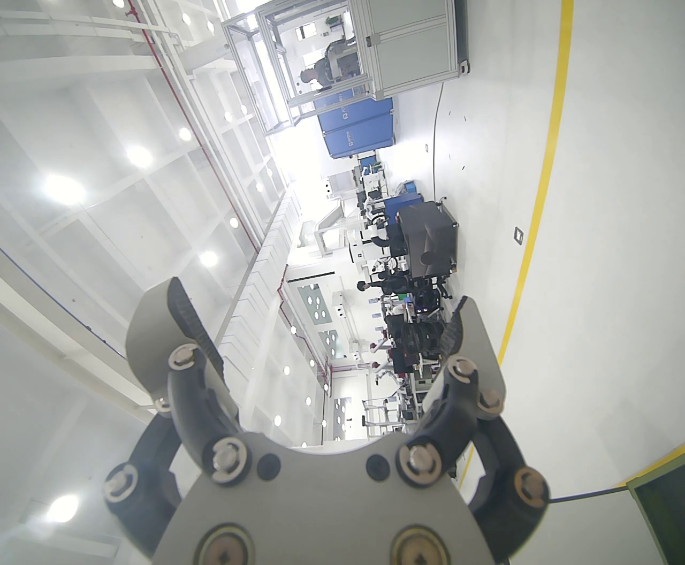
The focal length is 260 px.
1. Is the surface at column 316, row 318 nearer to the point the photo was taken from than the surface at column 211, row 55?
no
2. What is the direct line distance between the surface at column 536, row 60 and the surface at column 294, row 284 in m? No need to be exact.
about 6.8 metres
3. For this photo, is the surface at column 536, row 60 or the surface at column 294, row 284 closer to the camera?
the surface at column 536, row 60
